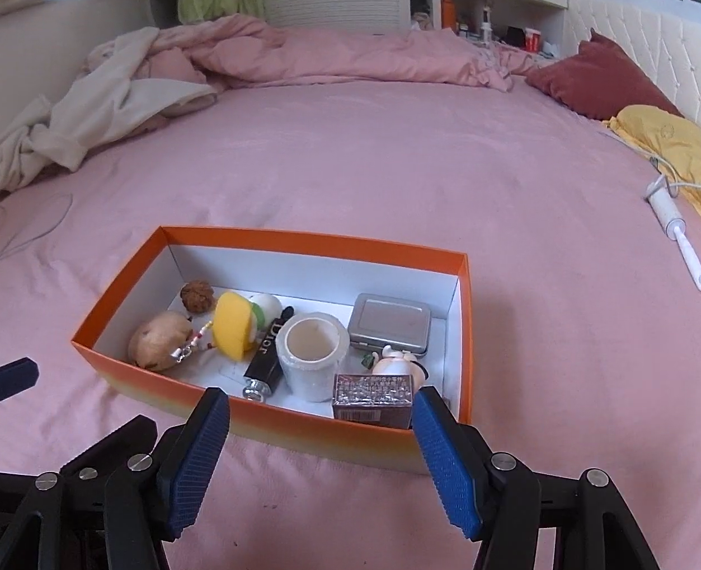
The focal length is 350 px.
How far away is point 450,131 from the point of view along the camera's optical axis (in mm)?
537

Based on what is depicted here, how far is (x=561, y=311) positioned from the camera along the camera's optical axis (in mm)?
257

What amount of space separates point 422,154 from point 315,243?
0.311 meters

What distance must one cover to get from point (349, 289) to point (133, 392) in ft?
0.566

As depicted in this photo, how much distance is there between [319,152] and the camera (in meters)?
0.483

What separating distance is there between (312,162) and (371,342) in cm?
32.1

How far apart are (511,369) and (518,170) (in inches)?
13.17

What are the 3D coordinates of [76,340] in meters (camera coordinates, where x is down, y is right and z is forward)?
(0.034, -0.178, 0.171)

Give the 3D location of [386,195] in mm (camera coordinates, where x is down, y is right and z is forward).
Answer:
(-103, 42, 387)

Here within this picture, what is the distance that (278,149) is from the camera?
1.646ft

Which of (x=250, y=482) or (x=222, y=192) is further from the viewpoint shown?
(x=222, y=192)

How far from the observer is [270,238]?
24.0cm

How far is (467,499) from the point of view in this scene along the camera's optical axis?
63mm

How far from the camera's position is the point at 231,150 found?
0.520 metres

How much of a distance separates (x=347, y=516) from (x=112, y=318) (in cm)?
20.9

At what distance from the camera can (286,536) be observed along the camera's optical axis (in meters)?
0.151

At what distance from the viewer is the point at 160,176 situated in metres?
0.474

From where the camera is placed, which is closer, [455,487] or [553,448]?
[455,487]

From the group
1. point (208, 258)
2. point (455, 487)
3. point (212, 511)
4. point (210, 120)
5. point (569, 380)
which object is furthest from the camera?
point (210, 120)

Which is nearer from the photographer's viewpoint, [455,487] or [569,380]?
[455,487]

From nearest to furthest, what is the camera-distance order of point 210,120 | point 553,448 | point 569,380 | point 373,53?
1. point 553,448
2. point 569,380
3. point 210,120
4. point 373,53

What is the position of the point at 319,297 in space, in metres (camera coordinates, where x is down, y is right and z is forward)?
(0.009, -0.024, 0.267)

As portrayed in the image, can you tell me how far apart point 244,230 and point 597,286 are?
0.325 meters
